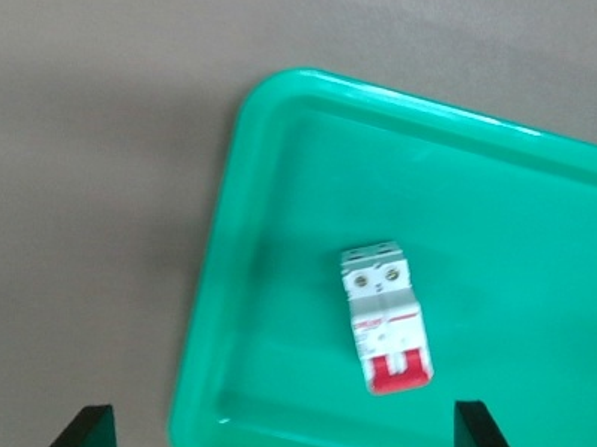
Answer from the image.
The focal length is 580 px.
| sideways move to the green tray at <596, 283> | 18.6 centimeters to the right. |
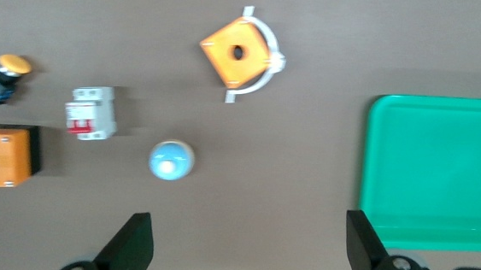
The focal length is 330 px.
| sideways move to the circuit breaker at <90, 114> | 24.1 centimeters to the left. |
